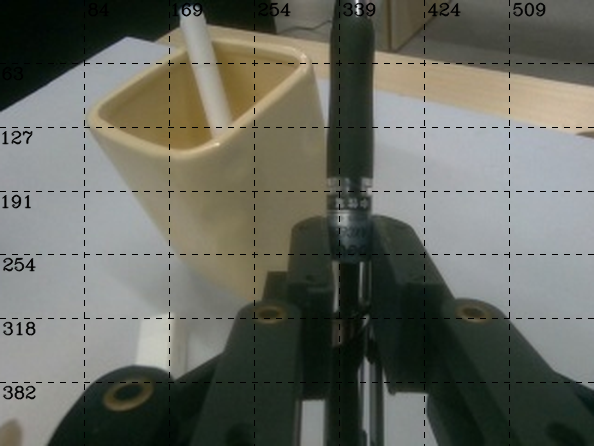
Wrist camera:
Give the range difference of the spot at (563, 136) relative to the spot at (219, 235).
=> The spot at (563, 136) sits 98 mm further back.
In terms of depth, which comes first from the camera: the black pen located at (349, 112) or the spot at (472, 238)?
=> the black pen located at (349, 112)
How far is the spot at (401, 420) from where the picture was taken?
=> Around 177 mm.
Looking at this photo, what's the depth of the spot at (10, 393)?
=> Looks like 224 mm.
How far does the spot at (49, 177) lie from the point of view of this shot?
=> Around 355 mm.
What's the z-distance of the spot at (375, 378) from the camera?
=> About 89 mm.
